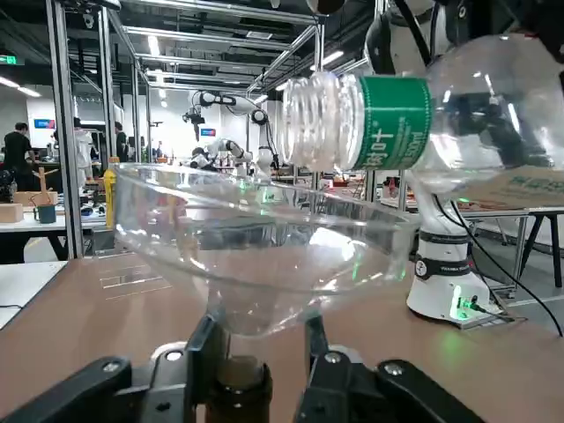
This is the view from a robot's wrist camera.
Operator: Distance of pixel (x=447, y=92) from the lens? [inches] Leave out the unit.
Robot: 8.2
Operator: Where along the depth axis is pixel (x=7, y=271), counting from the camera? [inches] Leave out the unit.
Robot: 43.0
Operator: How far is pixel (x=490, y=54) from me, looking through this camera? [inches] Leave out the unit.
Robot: 8.1
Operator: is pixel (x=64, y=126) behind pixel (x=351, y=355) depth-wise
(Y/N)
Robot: Y
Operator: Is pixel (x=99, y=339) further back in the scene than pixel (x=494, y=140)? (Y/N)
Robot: Y
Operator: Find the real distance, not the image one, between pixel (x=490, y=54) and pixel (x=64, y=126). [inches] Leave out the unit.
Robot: 48.6
